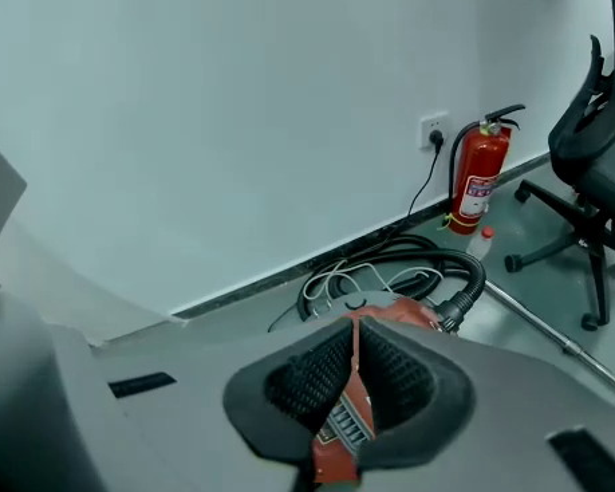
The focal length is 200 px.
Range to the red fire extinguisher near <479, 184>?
0.447 metres
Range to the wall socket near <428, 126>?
0.407 metres
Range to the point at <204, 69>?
0.277 metres
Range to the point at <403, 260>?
0.713 metres
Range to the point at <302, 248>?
0.726 metres
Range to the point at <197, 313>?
0.897 metres
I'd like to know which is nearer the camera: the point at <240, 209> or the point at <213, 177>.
the point at <213, 177>
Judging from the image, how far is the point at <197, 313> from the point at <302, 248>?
0.590 metres
